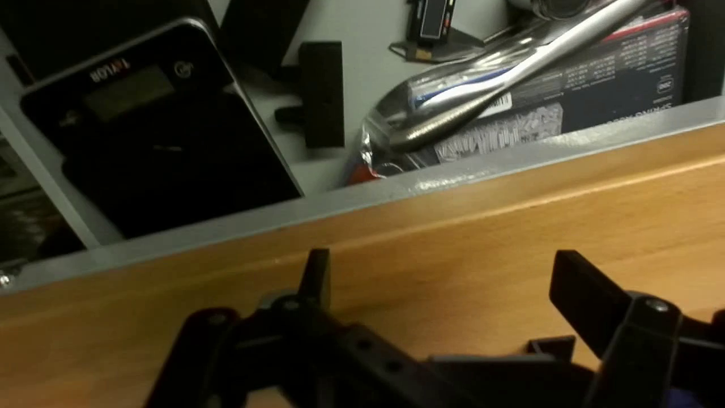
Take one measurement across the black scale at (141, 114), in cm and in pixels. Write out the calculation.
True size ≈ 15.5 cm
Opposite edges: (79, 191), (245, 96)
Size in pixels = √((245 - 79)² + (191 - 96)²) = 191 px
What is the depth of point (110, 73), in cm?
29.2
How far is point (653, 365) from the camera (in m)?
0.085
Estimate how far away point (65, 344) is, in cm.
26.4
